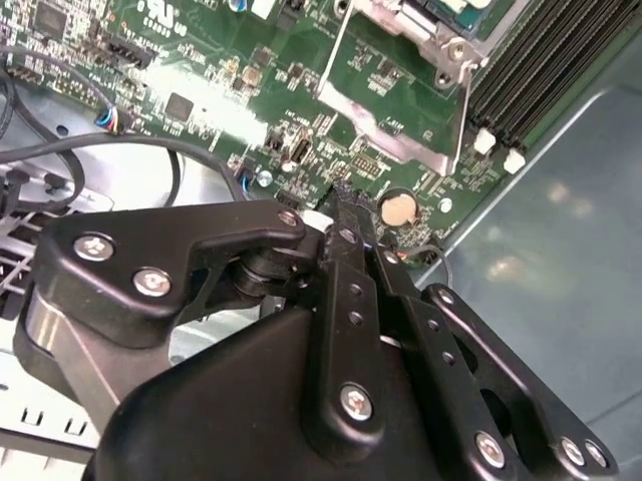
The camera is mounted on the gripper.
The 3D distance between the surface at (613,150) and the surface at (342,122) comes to 5 in.
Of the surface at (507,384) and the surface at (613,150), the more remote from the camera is the surface at (613,150).
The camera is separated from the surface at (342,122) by 8 in.
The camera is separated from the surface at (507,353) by 4 in.
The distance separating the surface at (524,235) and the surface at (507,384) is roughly 4 in.
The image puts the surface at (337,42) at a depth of 7 in.
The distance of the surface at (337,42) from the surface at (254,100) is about 2 in.
